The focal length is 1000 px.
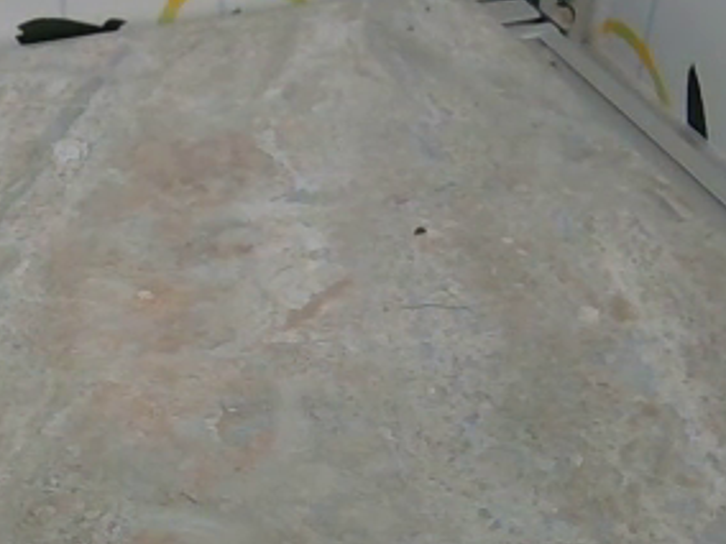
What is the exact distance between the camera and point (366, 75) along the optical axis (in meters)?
0.41

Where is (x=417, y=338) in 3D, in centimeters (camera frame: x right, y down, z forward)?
(1.5, 1.9, 28.0)

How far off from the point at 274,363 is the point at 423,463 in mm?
52

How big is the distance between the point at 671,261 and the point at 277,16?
8.74 inches

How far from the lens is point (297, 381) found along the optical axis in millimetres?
265

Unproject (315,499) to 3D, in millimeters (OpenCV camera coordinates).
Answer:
(-11, 54, 233)

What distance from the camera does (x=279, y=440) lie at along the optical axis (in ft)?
0.81

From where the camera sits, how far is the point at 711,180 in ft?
1.24

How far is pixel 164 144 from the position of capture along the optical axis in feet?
1.19

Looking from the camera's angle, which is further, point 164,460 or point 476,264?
point 476,264

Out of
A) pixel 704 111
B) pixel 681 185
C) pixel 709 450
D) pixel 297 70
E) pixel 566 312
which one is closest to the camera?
pixel 709 450

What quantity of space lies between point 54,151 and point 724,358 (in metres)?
0.23

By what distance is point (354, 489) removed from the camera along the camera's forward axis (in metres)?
0.24

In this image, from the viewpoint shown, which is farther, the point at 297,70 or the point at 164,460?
the point at 297,70

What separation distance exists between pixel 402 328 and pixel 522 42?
0.647ft

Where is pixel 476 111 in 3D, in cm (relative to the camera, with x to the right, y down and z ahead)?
(4.2, -6.0, 38.4)

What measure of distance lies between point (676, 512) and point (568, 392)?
4.4cm

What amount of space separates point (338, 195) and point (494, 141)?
66mm

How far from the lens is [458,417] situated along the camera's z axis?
25.6 centimetres

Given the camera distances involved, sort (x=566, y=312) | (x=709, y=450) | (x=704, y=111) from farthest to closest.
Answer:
(x=704, y=111)
(x=566, y=312)
(x=709, y=450)

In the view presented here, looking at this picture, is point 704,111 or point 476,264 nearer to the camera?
point 476,264

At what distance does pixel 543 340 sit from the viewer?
0.28 metres

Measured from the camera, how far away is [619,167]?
1.163 feet
